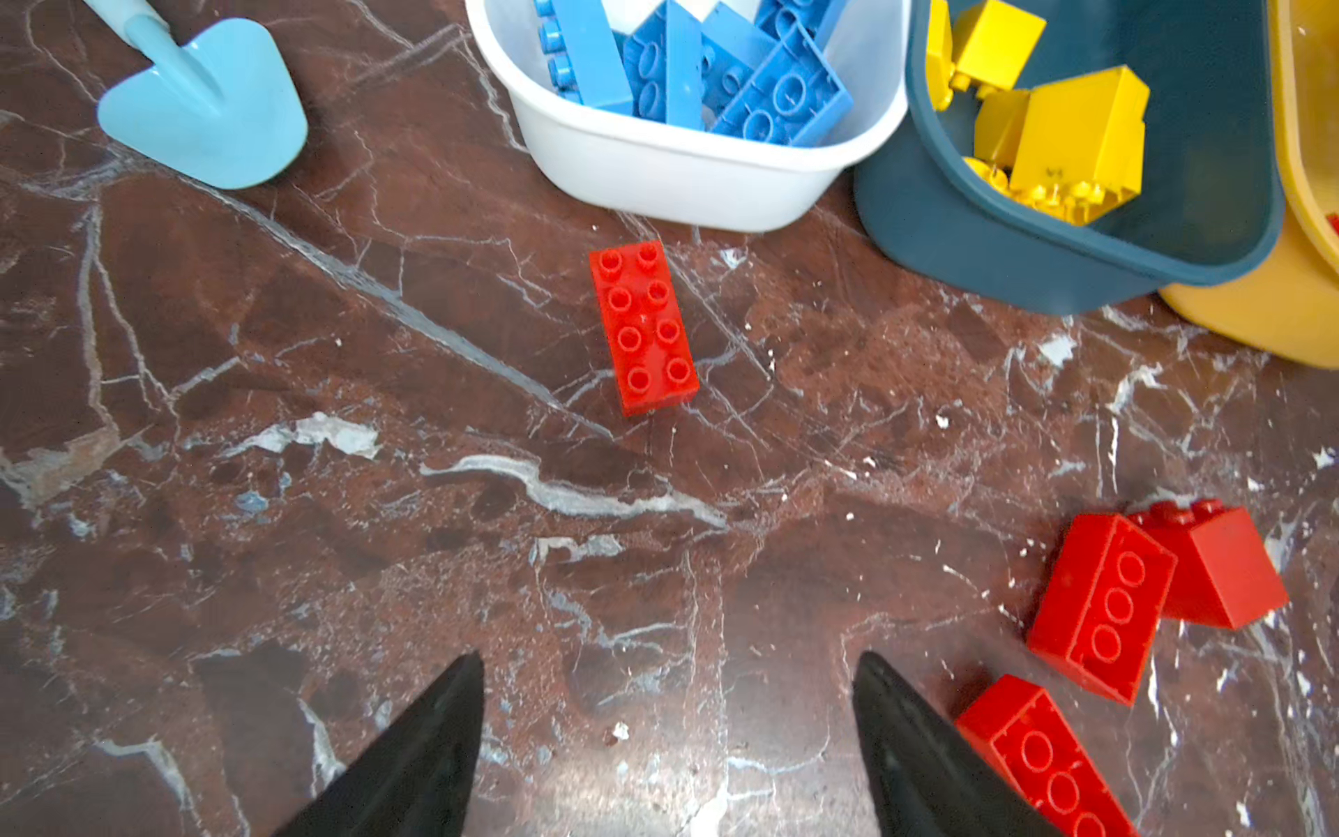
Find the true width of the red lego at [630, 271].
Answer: roughly 31 millimetres
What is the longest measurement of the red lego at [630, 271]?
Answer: roughly 66 millimetres
